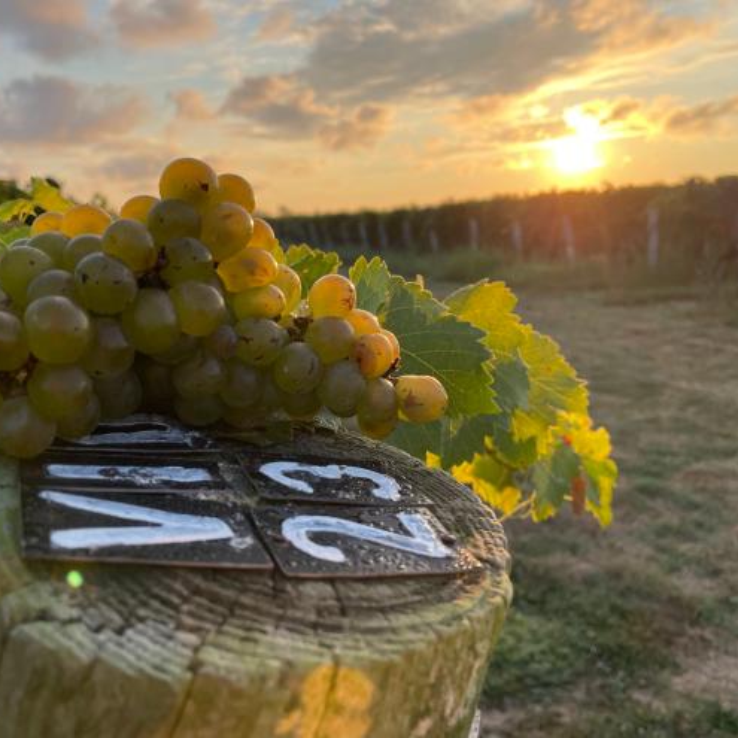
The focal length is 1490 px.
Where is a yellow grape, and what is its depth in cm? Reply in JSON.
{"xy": [248, 270], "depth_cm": 38.1}
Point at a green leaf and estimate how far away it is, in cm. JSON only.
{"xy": [440, 348], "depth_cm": 44.4}
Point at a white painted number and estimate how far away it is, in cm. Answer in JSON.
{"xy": [366, 533], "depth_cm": 34.5}
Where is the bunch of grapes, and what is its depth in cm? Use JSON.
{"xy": [158, 328], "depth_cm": 36.3}
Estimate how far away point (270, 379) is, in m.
0.388
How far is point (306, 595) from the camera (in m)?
0.316
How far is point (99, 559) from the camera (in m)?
0.312
